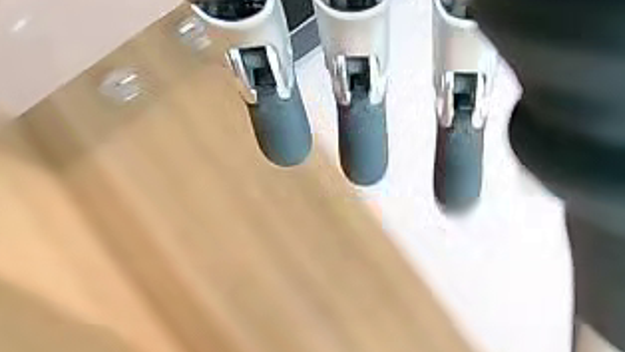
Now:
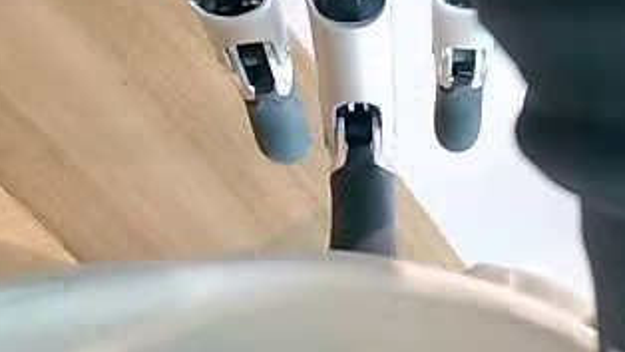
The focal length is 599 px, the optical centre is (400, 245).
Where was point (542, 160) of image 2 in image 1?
on the gripper
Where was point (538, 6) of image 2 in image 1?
on the gripper
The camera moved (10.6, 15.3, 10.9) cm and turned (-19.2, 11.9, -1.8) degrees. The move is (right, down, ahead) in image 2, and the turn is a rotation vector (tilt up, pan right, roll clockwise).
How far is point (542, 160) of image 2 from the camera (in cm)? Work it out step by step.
Match in image 1: it moves with the camera, so can't triangulate
Estimated depth ~ 6.2 cm
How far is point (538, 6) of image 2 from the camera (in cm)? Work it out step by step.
Match in image 1: it moves with the camera, so can't triangulate
Estimated depth ~ 5.4 cm
